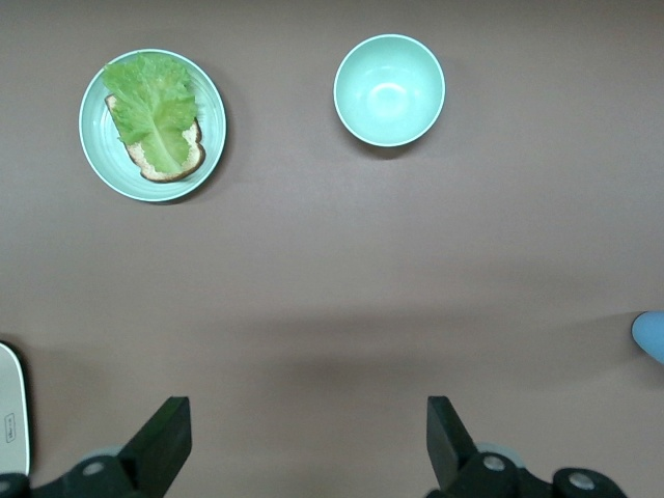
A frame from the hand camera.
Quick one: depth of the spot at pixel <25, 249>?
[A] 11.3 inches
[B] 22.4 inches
B
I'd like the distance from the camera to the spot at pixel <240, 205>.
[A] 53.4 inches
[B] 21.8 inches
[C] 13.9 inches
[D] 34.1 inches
B
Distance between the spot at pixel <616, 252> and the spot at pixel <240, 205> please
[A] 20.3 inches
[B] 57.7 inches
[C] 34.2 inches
A
